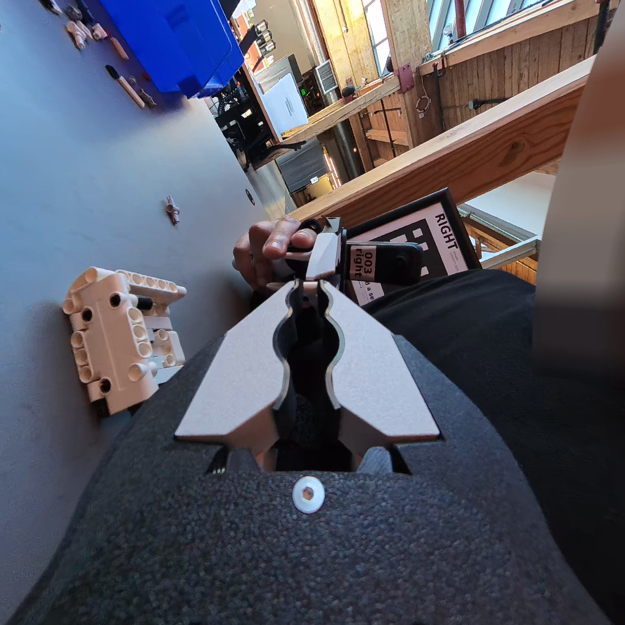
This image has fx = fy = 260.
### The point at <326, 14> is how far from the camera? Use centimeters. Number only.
491.9

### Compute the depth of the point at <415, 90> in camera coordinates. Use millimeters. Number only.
4444

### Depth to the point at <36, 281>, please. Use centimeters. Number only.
11.3

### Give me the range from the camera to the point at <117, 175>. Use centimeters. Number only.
18.8

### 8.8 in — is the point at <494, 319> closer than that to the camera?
no

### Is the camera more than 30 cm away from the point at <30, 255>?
no

